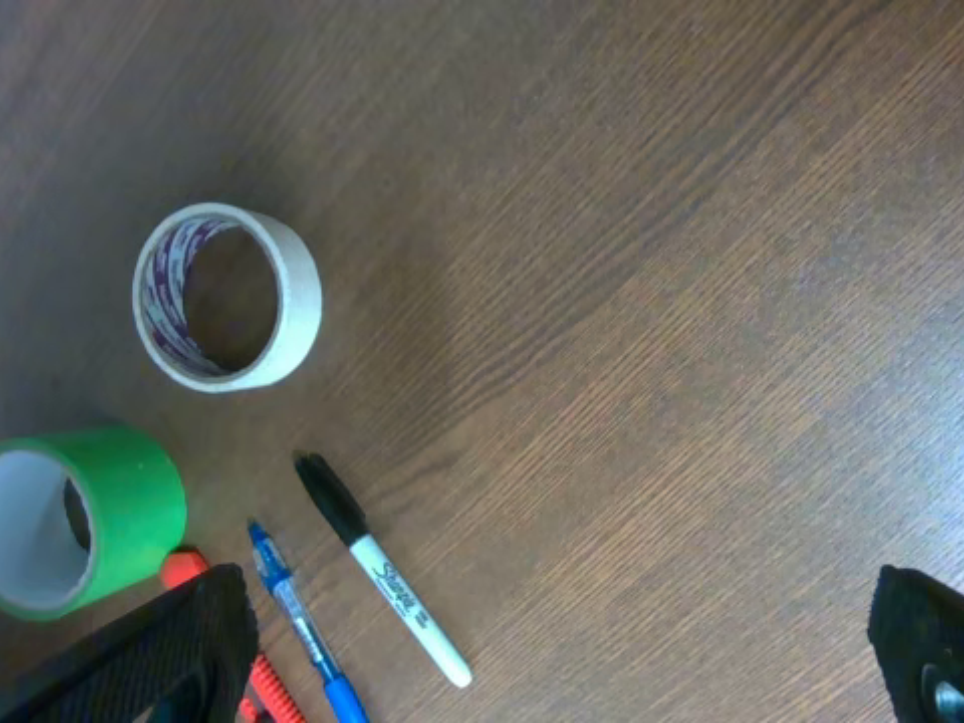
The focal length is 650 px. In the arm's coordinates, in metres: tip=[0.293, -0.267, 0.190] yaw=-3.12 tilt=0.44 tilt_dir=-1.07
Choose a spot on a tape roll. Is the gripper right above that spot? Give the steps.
Tape roll: at (179, 237)
Going straight down, the gripper lands at: (666, 421)
Error right in the image ≈ -0.240 m
Error up in the image ≈ 0.085 m
Image right, in the arm's axes = (cos(yaw), sin(yaw)) = (cos(-3.12), sin(-3.12)) = (-1.000, -0.022)
Image up, in the arm's axes = (-sin(yaw), cos(yaw)) = (0.022, -1.000)
Move = error right × image right + error up × image up = -0.240 × (-1.000, -0.022) + 0.085 × (0.022, -1.000) = (0.242, -0.080) m
Goal = tip + move = (0.293, -0.267) + (0.242, -0.080) = (0.535, -0.347) m
Distance to move = √(0.242² + (-0.080)²) = 0.255 m
Lined up (within 0.02 m)? 0.255 ≥ 0.02, so no
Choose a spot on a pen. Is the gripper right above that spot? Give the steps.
Pen: at (336, 503)
Going straight down, the gripper lands at: (666, 421)
Error right in the image ≈ -0.161 m
Error up in the image ≈ -0.046 m
Image right, in the arm's axes = (cos(yaw), sin(yaw)) = (cos(-3.12), sin(-3.12)) = (-1.000, -0.022)
Image up, in the arm's axes = (-sin(yaw), cos(yaw)) = (0.022, -1.000)
Move = error right × image right + error up × image up = -0.161 × (-1.000, -0.022) + (-0.046) × (0.022, -1.000) = (0.160, 0.050) m
Goal = tip + move = (0.293, -0.267) + (0.160, 0.050) = (0.453, -0.217) m
Distance to move = √(0.160² + 0.050²) = 0.168 m
Lined up (within 0.02 m)? 0.168 ≥ 0.02, so no
